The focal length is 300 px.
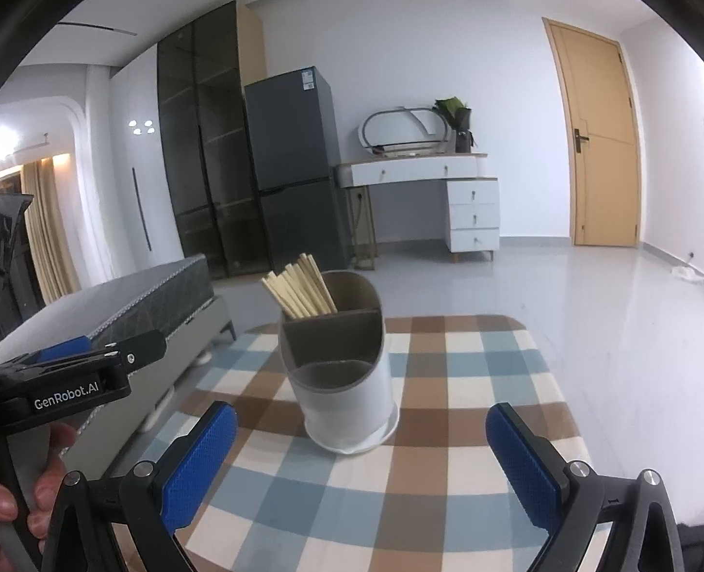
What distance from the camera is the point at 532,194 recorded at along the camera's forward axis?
2.00 m

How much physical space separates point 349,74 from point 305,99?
655 mm

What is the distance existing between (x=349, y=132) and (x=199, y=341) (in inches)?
70.89

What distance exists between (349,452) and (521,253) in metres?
2.17

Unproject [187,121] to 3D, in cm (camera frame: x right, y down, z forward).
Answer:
(-121.3, -125.0, 173.0)

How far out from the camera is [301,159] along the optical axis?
167.7 cm

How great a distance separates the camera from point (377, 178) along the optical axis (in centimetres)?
170.7

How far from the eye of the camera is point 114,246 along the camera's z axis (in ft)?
6.68

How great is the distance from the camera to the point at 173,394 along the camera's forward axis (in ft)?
3.17

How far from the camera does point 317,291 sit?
0.33 meters

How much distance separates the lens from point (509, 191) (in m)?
2.03

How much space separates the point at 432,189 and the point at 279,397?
6.789ft

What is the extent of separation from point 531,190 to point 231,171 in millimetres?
2240

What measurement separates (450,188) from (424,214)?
1.758 ft

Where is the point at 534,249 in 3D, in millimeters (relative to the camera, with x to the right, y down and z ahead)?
(1422, -320, 2029)

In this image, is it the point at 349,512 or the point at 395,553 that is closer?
the point at 395,553

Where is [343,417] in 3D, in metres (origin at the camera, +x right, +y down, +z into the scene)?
(-0.009, 0.126, 0.269)

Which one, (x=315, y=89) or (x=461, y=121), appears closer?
(x=315, y=89)

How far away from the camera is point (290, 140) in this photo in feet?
5.37

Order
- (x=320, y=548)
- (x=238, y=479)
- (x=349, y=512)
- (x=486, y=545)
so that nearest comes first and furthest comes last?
(x=486, y=545)
(x=320, y=548)
(x=349, y=512)
(x=238, y=479)

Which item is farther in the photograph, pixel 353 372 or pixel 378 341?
pixel 378 341

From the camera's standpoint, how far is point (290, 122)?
5.229 ft

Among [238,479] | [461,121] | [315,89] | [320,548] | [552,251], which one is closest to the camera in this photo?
[320,548]
